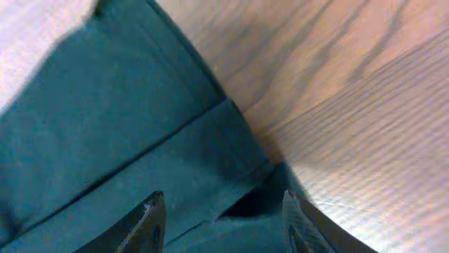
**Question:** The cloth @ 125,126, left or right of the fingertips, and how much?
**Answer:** Probably 7.4 centimetres to the left.

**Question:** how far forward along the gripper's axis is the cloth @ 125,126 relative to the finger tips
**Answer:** The cloth @ 125,126: 8.4 centimetres.

